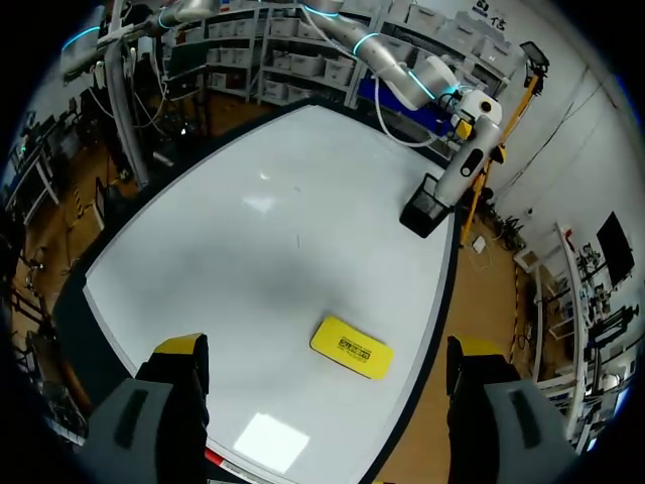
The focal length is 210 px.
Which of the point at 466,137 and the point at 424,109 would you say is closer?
the point at 466,137

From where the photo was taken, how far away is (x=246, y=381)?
0.721ft

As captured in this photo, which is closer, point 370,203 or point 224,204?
point 224,204

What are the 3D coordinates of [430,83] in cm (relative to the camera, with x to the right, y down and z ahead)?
(25.4, -40.2, 36.0)

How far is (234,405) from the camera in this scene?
0.646 feet

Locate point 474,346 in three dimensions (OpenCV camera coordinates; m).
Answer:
(0.064, 0.044, 0.069)

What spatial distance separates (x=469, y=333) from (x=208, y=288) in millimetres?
1597

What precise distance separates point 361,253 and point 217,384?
0.31 meters

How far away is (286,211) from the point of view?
37.7 cm

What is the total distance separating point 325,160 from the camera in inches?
18.94

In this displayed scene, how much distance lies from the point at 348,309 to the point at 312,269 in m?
0.08

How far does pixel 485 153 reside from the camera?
0.24 metres

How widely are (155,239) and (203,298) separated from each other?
155 millimetres

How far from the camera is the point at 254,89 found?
2.06 meters

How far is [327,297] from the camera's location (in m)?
0.31

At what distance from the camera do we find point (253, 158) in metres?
0.44

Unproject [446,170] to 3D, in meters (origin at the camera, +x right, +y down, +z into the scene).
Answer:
(0.212, -0.135, 0.318)

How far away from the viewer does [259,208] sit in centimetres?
36.7

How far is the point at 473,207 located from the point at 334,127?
4.801 feet

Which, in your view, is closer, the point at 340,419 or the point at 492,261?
the point at 340,419

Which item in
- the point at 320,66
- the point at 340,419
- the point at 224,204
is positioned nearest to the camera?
the point at 340,419

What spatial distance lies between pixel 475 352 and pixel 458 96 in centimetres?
48.1

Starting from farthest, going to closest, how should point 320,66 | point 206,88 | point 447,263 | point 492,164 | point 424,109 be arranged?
point 492,164, point 320,66, point 424,109, point 206,88, point 447,263
